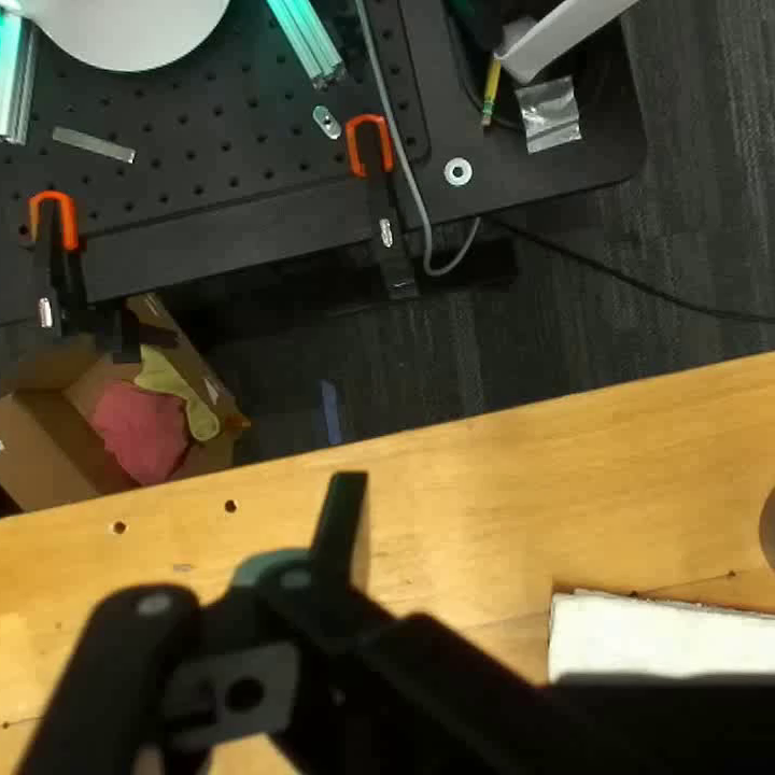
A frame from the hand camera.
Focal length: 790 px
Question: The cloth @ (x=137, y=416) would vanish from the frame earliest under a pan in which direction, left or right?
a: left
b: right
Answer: b

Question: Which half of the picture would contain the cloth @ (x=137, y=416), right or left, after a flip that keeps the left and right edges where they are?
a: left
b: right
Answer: a

